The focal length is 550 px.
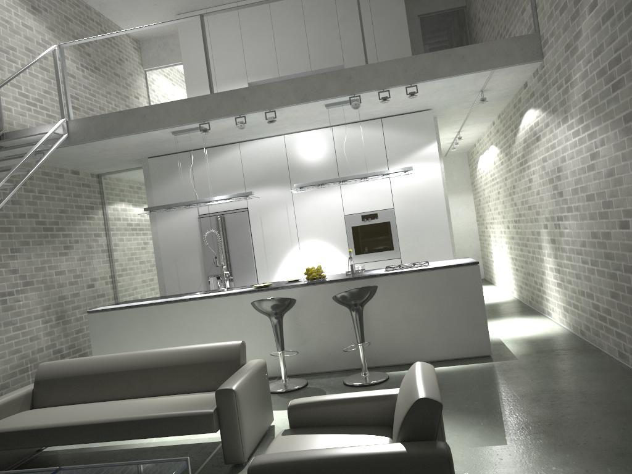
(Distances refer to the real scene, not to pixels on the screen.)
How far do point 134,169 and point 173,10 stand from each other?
334 centimetres

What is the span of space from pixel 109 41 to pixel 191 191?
157 inches

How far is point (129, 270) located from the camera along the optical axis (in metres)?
8.93

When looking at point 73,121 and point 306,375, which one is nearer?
point 306,375

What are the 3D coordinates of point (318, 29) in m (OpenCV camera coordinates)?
(0.04, -3.75, 9.87)

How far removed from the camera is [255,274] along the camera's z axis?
7886mm

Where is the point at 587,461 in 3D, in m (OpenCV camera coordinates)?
(1.50, 1.24, 3.03)

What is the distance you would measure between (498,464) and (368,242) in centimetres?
469

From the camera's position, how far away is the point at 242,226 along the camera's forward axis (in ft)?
25.9

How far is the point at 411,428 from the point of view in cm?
227

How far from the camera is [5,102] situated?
7058 mm

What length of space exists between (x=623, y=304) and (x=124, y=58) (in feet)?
31.1

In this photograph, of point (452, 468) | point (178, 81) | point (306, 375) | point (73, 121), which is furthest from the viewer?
point (178, 81)

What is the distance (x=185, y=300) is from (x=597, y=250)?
421 cm

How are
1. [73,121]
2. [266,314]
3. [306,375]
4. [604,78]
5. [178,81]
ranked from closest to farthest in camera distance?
1. [604,78]
2. [266,314]
3. [306,375]
4. [73,121]
5. [178,81]

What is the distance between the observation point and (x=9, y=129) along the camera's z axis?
23.1 feet

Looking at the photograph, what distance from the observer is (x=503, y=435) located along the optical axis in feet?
11.6

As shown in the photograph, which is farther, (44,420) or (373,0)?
(373,0)

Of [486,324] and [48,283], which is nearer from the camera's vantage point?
[486,324]

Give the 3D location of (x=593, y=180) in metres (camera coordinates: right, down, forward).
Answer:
(2.46, -0.50, 4.86)

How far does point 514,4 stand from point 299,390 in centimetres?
527

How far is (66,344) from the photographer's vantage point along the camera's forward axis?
760 centimetres

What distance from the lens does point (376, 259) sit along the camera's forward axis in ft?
25.1
